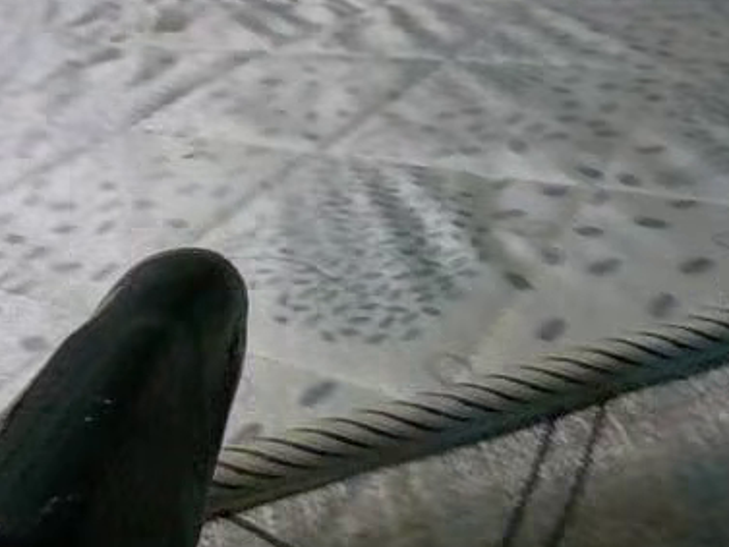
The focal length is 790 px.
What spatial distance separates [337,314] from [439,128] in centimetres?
11.4

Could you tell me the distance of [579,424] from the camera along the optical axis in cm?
16.1

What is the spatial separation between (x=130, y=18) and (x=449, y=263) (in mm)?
379

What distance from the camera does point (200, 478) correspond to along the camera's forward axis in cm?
9.0

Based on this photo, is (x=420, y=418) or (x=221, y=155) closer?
(x=420, y=418)

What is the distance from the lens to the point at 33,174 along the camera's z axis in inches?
12.33

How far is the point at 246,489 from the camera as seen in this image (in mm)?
159

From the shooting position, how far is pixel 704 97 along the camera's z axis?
0.274m

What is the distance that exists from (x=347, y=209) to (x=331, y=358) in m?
0.073

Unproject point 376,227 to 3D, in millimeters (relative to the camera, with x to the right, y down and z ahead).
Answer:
(4, -14, 234)

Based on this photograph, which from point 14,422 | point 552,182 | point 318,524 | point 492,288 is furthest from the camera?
point 552,182

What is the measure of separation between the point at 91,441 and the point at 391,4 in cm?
41.9

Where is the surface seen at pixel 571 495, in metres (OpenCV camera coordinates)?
(0.042, 0.045, 0.156)

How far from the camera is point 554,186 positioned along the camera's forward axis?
23.6cm

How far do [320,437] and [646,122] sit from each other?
0.170 m

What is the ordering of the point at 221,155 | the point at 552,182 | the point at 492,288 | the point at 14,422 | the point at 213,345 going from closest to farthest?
the point at 14,422
the point at 213,345
the point at 492,288
the point at 552,182
the point at 221,155

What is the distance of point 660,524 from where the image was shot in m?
0.157

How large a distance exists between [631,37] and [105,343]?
12.59 inches

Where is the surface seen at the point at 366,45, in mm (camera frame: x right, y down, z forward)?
(1, -113, 389)

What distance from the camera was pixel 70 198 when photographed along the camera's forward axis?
288 mm

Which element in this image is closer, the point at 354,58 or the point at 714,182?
the point at 714,182

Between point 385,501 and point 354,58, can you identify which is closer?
point 385,501

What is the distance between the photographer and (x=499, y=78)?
32.2 cm
